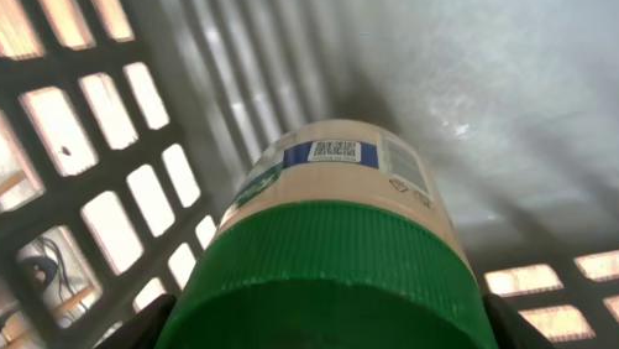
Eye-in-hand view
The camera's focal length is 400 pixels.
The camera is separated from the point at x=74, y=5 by 12.9 cm.
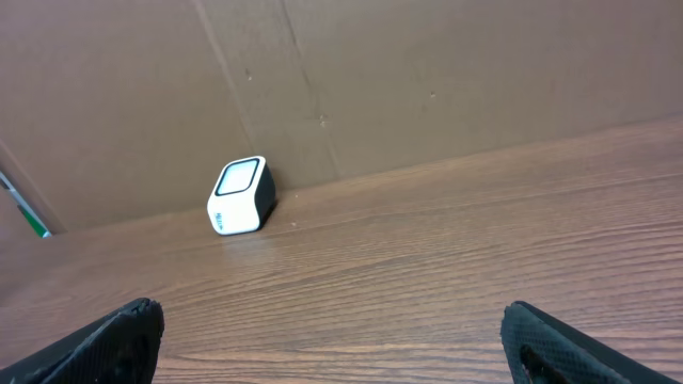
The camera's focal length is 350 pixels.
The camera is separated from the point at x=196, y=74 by 62.2 cm.
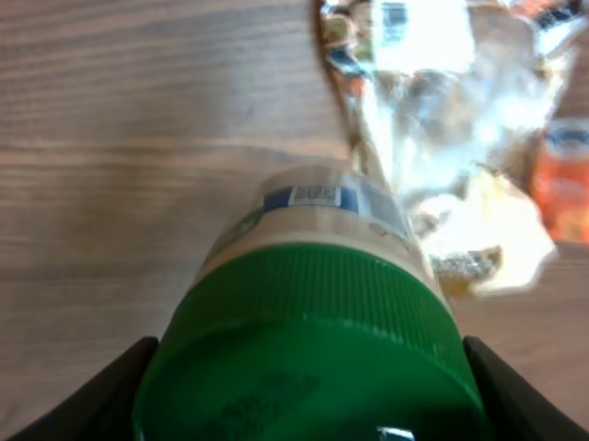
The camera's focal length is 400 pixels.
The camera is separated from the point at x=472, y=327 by 30.0 cm.
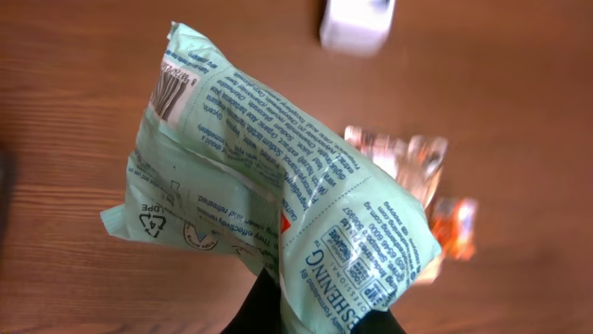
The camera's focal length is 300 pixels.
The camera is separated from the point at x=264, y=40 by 43.2 cm.
